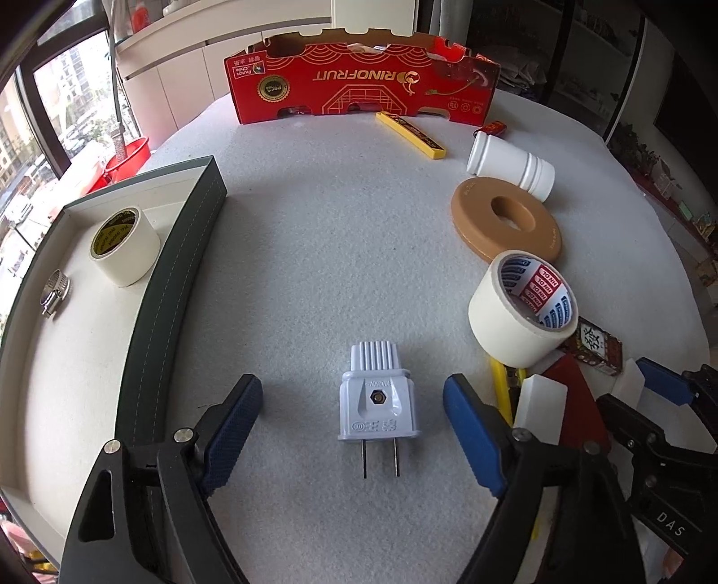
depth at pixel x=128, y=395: 7.9 cm.
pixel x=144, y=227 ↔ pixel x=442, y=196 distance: 19.9 cm.
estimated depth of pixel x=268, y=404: 11.3 cm.
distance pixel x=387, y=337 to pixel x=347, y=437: 5.2 cm.
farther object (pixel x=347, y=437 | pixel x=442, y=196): Pixel x=442, y=196.
